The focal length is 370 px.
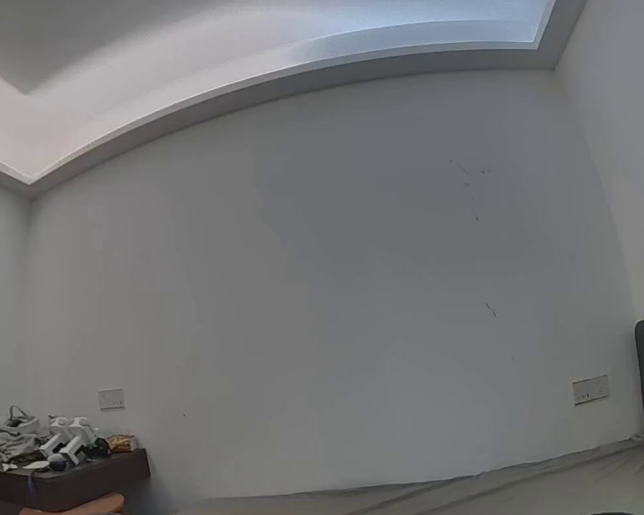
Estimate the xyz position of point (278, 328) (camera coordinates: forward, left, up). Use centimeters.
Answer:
(151.5, 18.0, -29.0)

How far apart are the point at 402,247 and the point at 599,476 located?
3.784 ft

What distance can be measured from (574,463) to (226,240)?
5.692 ft

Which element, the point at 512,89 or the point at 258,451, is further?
the point at 512,89

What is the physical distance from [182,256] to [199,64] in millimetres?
1107

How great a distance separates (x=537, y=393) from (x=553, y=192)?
885mm

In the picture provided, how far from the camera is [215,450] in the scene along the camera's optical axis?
1.425 m

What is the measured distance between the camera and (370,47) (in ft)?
5.641

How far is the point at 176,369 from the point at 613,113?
7.352 ft

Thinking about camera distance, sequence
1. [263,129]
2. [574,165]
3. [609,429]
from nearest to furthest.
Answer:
[609,429], [574,165], [263,129]

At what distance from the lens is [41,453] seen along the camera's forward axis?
121.3 cm

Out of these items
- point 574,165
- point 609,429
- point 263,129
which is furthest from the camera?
point 263,129

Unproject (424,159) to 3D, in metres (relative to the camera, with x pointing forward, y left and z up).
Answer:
(1.602, -0.444, 0.450)

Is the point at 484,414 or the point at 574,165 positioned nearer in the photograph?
the point at 484,414

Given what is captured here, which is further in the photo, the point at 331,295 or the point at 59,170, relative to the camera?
the point at 59,170

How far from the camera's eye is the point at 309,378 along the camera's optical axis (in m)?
1.433

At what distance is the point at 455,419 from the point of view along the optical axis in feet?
4.176

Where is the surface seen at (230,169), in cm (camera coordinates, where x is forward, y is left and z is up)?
(178.5, 44.3, 43.6)

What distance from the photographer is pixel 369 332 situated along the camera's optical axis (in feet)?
4.715

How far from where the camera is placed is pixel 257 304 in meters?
1.564

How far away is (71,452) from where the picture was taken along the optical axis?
45.41 inches

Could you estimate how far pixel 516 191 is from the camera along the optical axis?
1.480m

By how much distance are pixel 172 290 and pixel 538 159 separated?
178.8 cm
